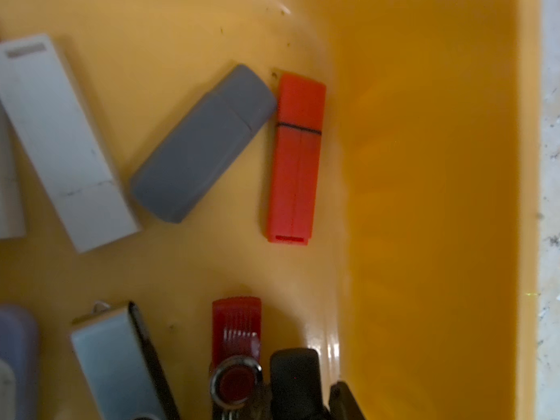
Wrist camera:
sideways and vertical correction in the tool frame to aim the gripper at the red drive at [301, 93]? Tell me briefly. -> It's 0.2 cm to the left and 8.9 cm up.
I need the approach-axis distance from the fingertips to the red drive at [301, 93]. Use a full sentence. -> For the fingertips to be even with the red drive at [301, 93], the arm must advance 4.4 cm.
